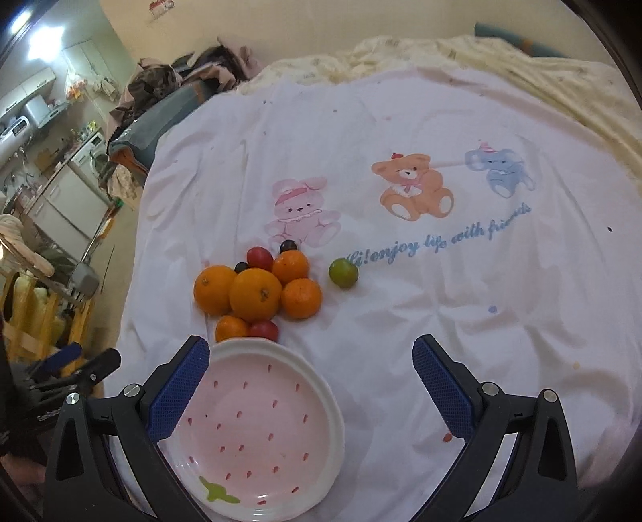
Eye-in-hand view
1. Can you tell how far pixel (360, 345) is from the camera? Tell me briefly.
Somewhere near 0.23 meters.
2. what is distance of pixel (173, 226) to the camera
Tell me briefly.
0.40 meters or so.
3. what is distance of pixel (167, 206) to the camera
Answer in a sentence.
I'd say 0.43 meters.
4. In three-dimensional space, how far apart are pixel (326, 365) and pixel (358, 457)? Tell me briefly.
Around 0.10 meters.
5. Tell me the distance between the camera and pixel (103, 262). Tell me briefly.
About 1.49 meters from the camera.
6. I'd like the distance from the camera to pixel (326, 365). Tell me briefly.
Roughly 0.23 meters from the viewpoint.
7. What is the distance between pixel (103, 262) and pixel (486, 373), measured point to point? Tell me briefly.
Estimated: 2.28 meters.
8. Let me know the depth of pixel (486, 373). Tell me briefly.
Roughly 0.17 meters from the viewpoint.
